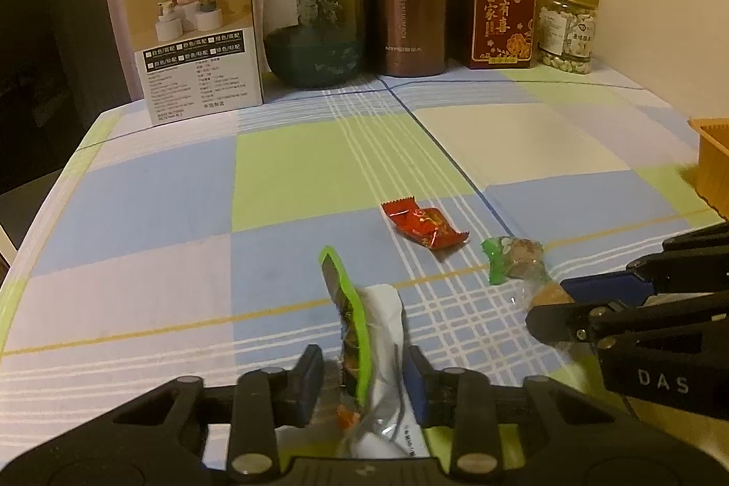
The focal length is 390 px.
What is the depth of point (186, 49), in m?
0.327
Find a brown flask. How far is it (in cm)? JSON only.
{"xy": [406, 6], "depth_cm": 38.6}
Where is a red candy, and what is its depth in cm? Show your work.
Pixel: (424, 225)
Opposite edges: (383, 203), (462, 244)
Apparent size = √((462 - 383)² + (244 - 203)²) = 89 px
True size ≈ 5.5 cm
Depth = focal length · true size / apparent size = 390 · 5.5 / 89 = 24.1 cm
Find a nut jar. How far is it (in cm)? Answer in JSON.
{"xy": [566, 32], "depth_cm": 45.1}
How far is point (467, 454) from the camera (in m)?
0.064
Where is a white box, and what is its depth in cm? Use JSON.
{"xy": [195, 37], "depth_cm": 32.0}
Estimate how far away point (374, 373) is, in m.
0.147
